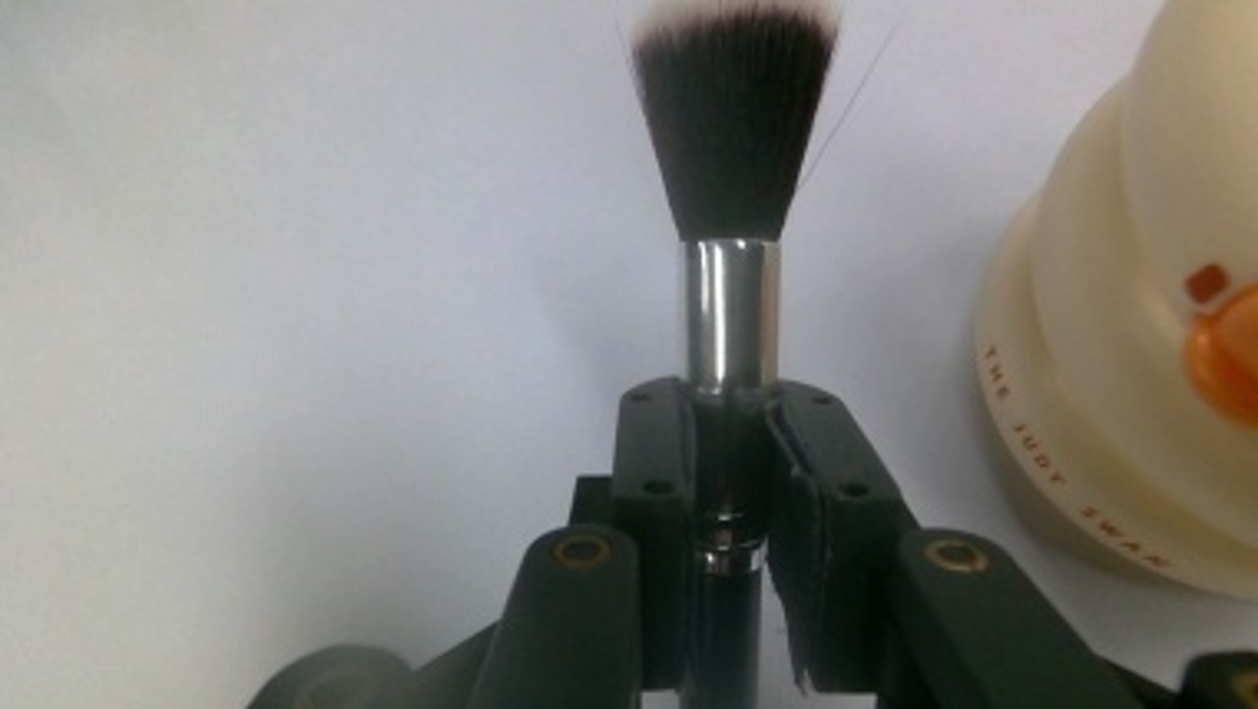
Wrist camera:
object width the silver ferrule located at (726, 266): 0.01 m.
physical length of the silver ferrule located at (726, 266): 0.02 m.
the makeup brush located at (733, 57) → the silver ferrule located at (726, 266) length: 0.02 m.
